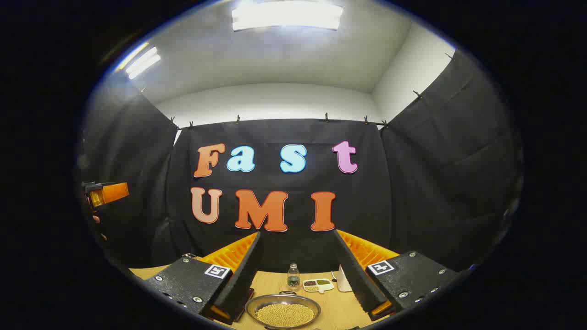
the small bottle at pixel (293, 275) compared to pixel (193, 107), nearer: small bottle at pixel (293, 275)
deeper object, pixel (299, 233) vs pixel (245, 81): pixel (245, 81)
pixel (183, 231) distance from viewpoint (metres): 0.731
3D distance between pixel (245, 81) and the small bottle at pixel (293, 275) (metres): 2.817
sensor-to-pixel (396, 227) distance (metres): 0.696
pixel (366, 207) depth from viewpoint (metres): 0.795
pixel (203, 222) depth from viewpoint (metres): 0.781
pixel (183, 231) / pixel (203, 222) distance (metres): 0.221
